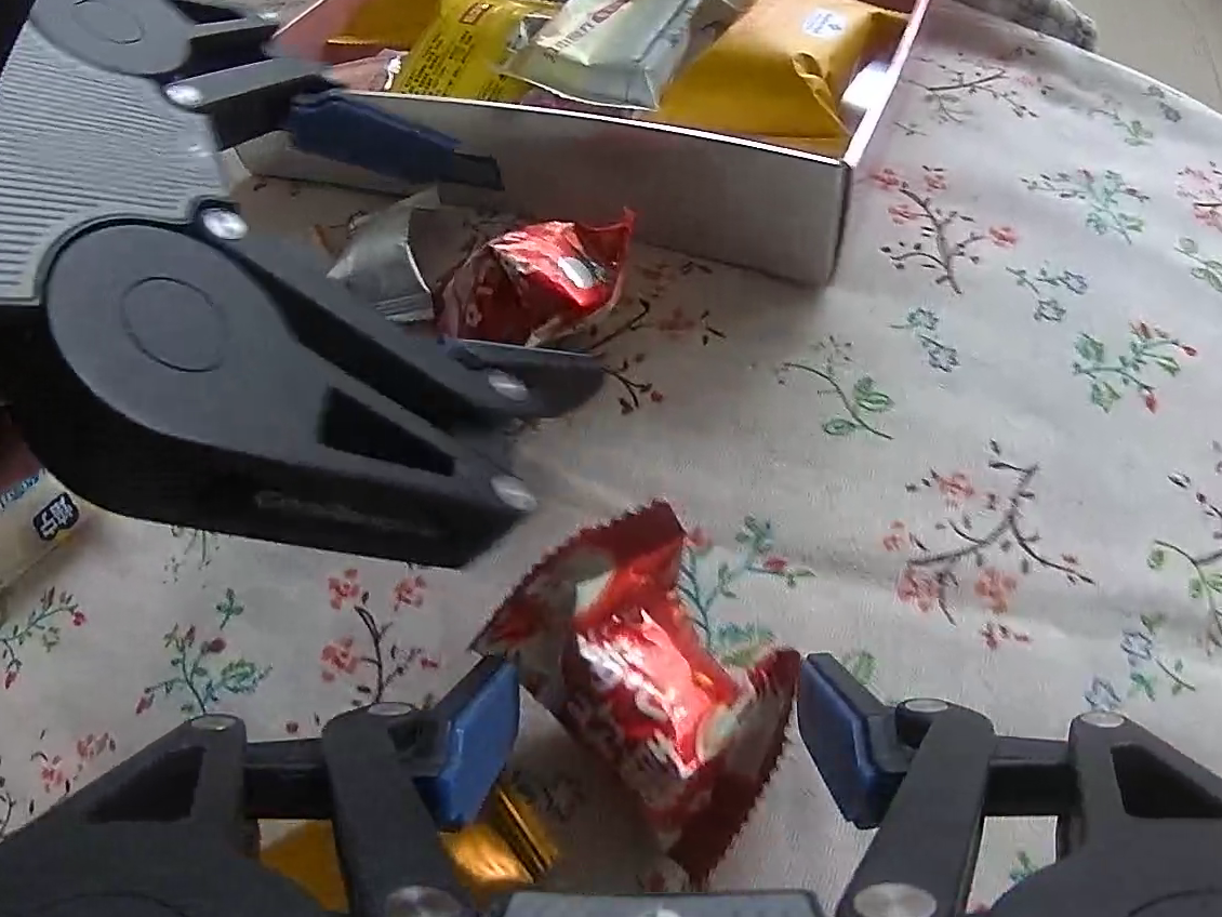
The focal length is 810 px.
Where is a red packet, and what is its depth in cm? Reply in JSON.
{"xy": [598, 636], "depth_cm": 15.0}
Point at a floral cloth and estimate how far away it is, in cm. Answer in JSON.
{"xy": [1103, 426], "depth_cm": 20.9}
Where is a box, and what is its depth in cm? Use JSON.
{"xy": [713, 197], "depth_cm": 22.0}
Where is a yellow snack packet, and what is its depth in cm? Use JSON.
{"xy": [779, 75], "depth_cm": 22.7}
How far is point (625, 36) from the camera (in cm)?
23.9
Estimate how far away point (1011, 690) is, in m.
0.172
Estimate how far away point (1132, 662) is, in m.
0.173
